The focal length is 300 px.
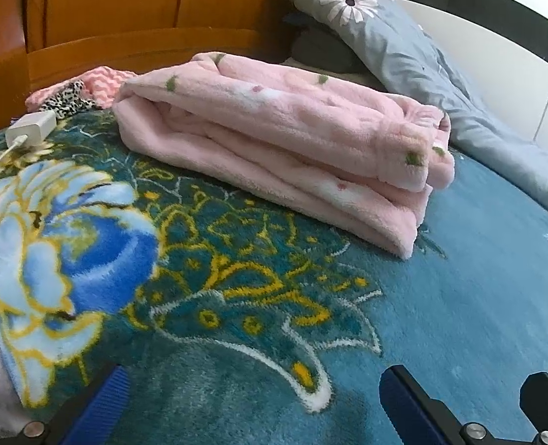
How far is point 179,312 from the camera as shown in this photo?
0.464 feet

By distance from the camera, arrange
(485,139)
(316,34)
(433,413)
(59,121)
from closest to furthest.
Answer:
1. (433,413)
2. (59,121)
3. (485,139)
4. (316,34)

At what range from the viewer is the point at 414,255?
0.705ft

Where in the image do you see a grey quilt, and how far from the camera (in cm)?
(420, 62), 54.9 cm

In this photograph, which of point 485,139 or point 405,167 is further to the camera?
point 485,139

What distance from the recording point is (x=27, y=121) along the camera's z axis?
27.1 centimetres

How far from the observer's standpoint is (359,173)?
20.8cm

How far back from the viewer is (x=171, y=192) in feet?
0.75

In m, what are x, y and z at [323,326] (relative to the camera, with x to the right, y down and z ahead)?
(0.026, 0.053, 0.149)

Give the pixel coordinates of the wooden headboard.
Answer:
(109,3)

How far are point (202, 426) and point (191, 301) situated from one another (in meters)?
0.07

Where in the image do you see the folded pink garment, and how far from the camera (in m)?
[287, 146], 0.222 m

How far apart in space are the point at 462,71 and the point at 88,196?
1.03 m

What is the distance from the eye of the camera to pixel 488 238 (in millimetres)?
273

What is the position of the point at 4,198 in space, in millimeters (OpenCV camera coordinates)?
(-237, -35, 191)

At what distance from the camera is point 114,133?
12.13 inches

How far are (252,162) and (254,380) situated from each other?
170 millimetres

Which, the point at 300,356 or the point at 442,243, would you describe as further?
the point at 442,243

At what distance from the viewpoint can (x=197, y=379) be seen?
115mm

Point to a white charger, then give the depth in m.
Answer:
[31,127], 0.267 m

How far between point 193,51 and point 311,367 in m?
0.67
